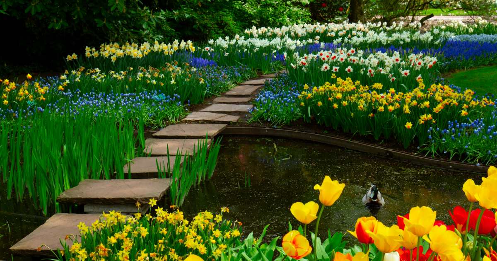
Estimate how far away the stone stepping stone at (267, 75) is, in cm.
760.9
